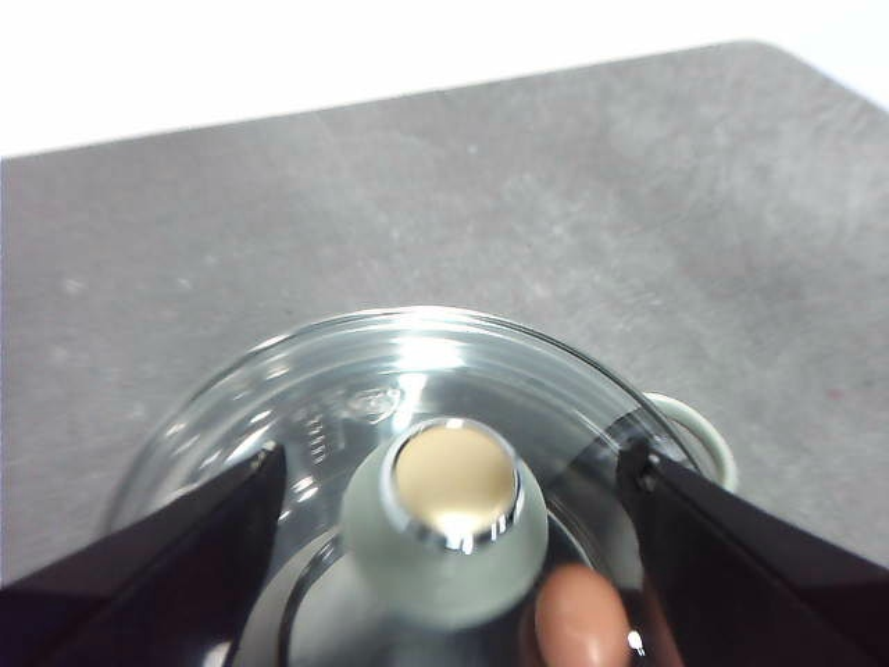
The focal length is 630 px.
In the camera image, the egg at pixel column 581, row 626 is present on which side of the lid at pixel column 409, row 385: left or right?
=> right
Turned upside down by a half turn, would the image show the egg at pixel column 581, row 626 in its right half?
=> no
